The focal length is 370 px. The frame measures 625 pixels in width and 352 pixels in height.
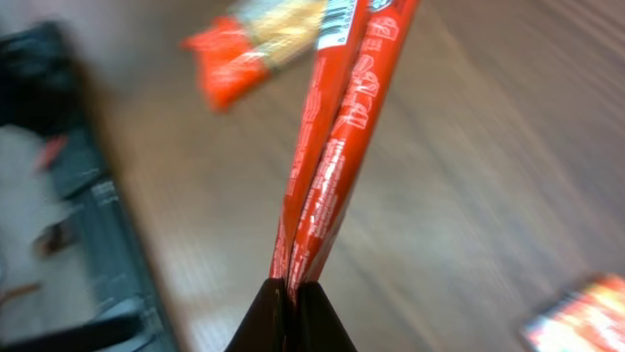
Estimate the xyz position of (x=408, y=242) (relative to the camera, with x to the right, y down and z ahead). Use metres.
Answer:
(0.083, 0.057, 0.322)

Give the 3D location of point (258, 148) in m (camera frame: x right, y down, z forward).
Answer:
(-0.056, -0.029, 0.375)

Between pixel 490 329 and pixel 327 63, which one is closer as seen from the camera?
pixel 327 63

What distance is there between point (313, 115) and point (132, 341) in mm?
347

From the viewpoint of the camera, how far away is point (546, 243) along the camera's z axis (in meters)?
0.30

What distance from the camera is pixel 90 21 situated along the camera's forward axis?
0.48 m

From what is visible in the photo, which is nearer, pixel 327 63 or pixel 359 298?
pixel 327 63

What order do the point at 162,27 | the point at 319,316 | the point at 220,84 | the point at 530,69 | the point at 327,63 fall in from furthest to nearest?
the point at 162,27
the point at 220,84
the point at 530,69
the point at 327,63
the point at 319,316

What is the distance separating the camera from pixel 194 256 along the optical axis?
0.37 metres

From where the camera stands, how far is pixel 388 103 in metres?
0.35

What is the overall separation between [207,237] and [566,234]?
0.31 meters

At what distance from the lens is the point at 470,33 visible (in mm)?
349

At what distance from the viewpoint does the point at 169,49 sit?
17.00 inches

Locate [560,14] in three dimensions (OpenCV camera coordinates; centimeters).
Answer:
(22.4, -14.6, 33.4)

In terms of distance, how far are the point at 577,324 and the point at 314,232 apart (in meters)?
0.29

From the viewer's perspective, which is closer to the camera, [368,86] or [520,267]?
[368,86]

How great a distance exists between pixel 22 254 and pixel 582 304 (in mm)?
1383

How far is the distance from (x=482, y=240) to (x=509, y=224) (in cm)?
2.5

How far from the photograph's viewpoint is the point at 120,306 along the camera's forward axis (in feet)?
1.18

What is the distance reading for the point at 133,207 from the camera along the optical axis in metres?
0.40

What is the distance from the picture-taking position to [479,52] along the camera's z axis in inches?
13.53

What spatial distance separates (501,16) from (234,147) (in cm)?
28.8

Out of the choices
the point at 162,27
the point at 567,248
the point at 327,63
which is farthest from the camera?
the point at 162,27
